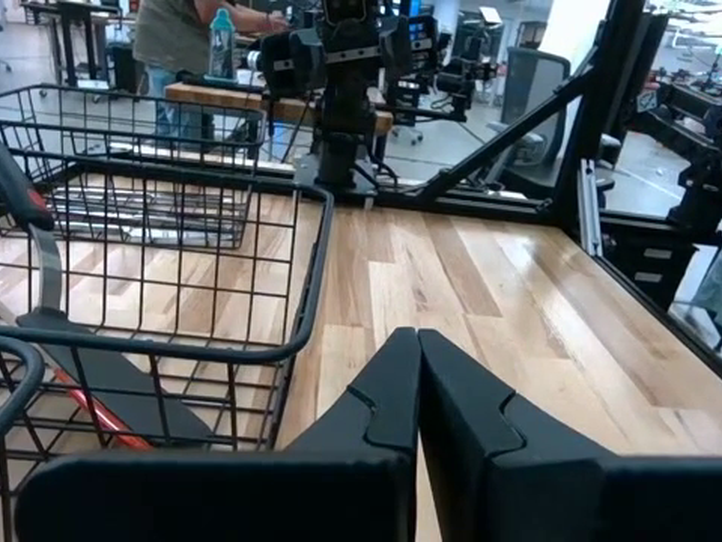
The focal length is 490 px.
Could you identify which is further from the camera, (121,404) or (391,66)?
(391,66)

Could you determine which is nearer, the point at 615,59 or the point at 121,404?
the point at 121,404

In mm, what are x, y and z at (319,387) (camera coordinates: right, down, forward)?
(-32, 91, 381)

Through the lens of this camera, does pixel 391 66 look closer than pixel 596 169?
Yes

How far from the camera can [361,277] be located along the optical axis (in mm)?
557

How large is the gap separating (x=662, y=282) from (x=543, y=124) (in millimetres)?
347

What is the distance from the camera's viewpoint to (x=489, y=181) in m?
0.85

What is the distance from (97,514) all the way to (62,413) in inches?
13.69

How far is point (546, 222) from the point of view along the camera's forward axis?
79.1 centimetres

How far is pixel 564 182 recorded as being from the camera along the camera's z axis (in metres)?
0.77

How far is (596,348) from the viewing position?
1.552 feet

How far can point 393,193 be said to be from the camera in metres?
0.78

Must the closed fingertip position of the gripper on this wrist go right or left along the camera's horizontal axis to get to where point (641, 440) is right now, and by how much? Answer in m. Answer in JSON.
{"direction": "right", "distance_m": 0.205}

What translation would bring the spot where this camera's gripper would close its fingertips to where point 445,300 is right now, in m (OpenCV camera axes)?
(0.080, 0.012, 0.422)

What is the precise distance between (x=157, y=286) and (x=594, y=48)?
0.66 m

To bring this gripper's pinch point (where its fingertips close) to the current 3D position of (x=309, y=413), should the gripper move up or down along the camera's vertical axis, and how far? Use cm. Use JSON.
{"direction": "down", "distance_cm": 8.3}

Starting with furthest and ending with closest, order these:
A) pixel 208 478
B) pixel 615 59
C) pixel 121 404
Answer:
pixel 615 59 → pixel 121 404 → pixel 208 478

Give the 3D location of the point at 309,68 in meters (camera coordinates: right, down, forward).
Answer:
(-0.054, -0.212, 0.512)

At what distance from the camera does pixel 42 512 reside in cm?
3.6

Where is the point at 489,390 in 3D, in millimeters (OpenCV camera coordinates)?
(20, 19, 75)

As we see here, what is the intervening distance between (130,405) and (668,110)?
0.93m

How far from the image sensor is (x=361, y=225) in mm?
701

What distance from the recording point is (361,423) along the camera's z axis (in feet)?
0.21

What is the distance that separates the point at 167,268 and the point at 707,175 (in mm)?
812

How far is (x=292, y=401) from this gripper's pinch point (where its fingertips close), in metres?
0.27

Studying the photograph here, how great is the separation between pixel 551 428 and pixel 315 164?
29.17 inches

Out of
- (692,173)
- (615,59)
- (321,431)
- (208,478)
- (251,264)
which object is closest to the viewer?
(208,478)
